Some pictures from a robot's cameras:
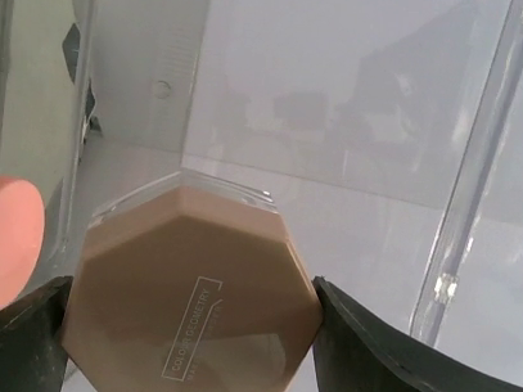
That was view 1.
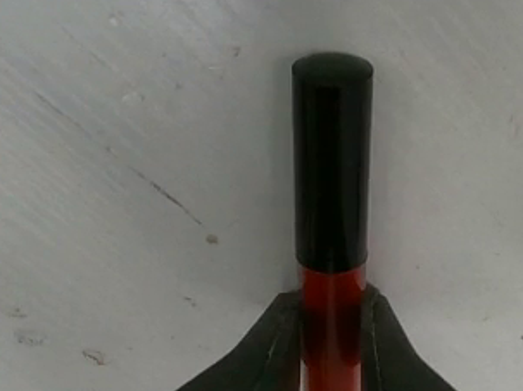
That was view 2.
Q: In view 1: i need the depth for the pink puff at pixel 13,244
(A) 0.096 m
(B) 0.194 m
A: (B) 0.194 m
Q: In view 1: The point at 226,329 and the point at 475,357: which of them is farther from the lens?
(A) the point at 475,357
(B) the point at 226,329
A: (A) the point at 475,357
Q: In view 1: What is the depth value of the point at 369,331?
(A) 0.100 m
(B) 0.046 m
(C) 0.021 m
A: (A) 0.100 m
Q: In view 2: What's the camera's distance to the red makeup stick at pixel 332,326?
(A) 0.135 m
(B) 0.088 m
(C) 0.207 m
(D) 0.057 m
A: (A) 0.135 m
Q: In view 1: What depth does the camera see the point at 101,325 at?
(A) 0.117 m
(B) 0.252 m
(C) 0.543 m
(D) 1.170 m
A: (A) 0.117 m
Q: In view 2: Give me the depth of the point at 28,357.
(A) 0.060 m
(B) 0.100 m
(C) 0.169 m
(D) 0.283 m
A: (C) 0.169 m
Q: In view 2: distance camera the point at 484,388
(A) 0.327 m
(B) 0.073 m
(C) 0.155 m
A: (C) 0.155 m
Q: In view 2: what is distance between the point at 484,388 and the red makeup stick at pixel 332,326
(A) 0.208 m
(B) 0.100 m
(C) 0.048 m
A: (C) 0.048 m
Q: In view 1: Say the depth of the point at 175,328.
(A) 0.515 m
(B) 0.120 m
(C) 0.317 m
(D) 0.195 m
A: (B) 0.120 m
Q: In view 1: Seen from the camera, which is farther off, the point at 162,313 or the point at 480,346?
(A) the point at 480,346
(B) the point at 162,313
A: (A) the point at 480,346
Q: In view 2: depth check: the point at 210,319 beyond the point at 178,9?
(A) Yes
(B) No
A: (A) Yes
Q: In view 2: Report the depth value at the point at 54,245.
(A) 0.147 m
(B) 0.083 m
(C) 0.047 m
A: (A) 0.147 m
